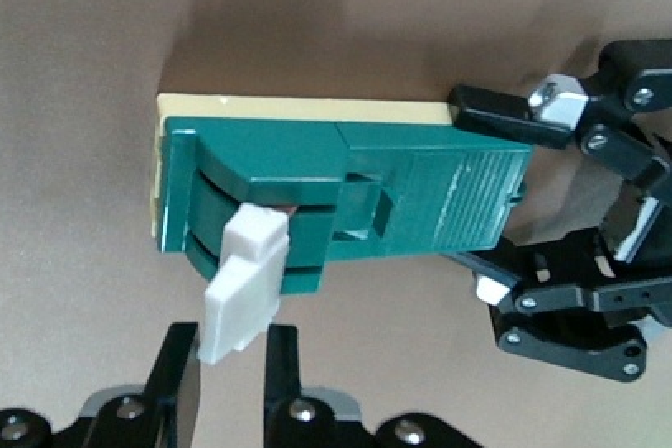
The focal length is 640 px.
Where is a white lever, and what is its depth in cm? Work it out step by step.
Position in the image: (243, 286)
Opposite edges: (233, 350), (257, 205)
Apparent size = √((257 - 233)² + (350 - 205)²) = 147 px
Actual size ≈ 3.6 cm
Depth = focal length · actual size / apparent size = 640 · 3.6 / 147 = 15.7 cm
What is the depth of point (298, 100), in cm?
20.4
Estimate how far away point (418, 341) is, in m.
0.282
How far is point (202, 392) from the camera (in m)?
0.266
